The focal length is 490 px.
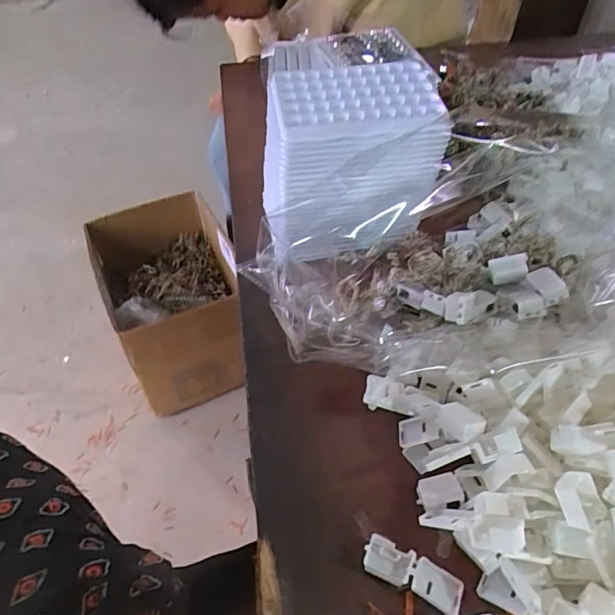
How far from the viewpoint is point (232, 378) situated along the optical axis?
3.789ft

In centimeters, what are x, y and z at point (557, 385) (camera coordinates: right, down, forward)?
(15.5, 4.8, 30.1)

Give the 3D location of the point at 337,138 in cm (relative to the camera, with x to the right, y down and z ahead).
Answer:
(2.2, -12.4, 35.6)

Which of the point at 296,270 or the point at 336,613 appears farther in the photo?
the point at 296,270

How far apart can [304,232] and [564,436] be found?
24.2 cm

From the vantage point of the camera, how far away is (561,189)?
0.482 m

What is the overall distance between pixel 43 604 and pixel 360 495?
182 mm

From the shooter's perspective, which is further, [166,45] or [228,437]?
[166,45]

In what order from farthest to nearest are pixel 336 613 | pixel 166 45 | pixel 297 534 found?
pixel 166 45, pixel 297 534, pixel 336 613

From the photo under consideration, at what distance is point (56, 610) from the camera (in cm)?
19.4

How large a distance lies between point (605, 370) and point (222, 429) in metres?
0.938

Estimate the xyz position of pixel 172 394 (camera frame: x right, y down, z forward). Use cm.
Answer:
(-29.6, 19.3, 106.9)

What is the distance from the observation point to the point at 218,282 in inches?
48.11

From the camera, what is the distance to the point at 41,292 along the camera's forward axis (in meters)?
1.400

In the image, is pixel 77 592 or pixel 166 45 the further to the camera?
pixel 166 45

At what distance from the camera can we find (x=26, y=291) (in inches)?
55.70

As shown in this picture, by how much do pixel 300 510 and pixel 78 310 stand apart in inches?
47.05

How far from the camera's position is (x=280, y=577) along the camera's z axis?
0.278m

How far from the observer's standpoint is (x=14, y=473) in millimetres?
266

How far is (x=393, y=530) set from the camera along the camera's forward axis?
0.961ft

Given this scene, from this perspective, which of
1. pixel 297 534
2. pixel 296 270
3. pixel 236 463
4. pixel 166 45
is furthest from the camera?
pixel 166 45

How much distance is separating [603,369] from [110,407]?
1.052 metres

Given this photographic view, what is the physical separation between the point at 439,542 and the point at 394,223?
0.811 ft
